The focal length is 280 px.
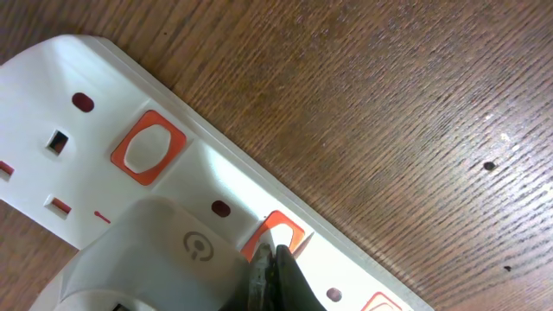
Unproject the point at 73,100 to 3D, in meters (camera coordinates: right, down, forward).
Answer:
(-0.069, -0.019, 0.096)

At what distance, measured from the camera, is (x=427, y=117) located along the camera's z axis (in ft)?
0.370

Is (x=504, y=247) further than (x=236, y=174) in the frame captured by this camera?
Yes

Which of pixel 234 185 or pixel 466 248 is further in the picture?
pixel 466 248

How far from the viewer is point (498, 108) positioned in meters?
0.110

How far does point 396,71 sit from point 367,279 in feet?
0.272

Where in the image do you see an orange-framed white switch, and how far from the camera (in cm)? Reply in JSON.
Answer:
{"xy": [287, 232], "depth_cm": 10.7}

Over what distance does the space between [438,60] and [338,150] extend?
51mm

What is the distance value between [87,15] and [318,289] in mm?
141

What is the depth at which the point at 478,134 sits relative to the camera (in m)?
0.113

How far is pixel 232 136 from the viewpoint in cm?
11.8

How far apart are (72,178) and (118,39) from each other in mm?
56

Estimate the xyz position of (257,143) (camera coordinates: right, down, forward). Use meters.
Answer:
(-0.007, -0.005, 0.119)

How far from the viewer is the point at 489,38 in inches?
4.04

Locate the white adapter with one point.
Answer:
(165,260)

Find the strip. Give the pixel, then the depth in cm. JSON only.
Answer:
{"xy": [96, 96], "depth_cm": 9.5}

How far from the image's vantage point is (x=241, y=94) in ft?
0.373

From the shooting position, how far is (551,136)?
11.1 cm

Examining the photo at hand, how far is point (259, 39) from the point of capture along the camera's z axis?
107 mm
